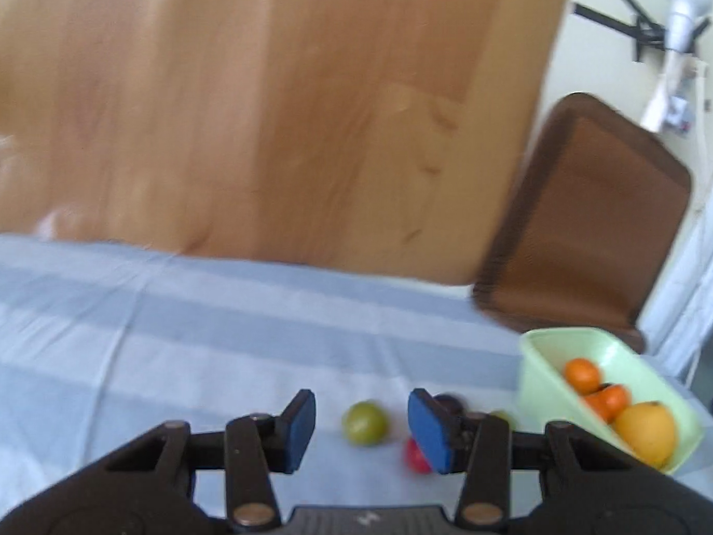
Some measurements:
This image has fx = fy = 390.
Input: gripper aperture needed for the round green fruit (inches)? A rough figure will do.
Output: About 1 inch.
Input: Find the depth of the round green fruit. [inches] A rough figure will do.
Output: Depth: 9 inches.
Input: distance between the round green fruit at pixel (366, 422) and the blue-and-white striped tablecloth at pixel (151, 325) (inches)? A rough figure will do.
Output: roughly 7 inches
